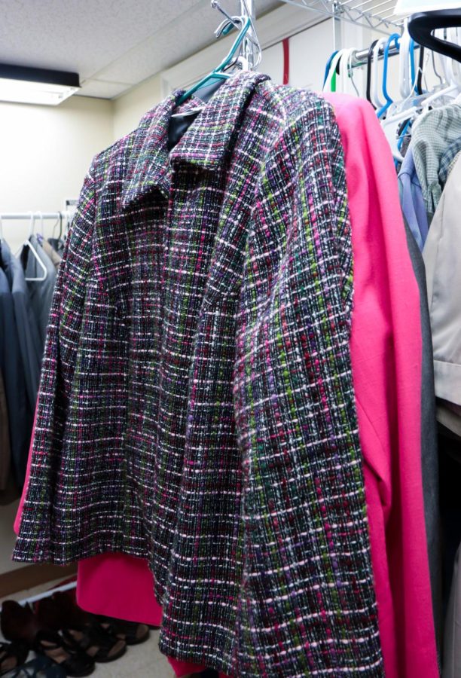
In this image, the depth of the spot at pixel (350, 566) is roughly 0.817 meters.
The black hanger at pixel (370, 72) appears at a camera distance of 1.253 meters.
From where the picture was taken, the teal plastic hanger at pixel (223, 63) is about 1.071 meters away.
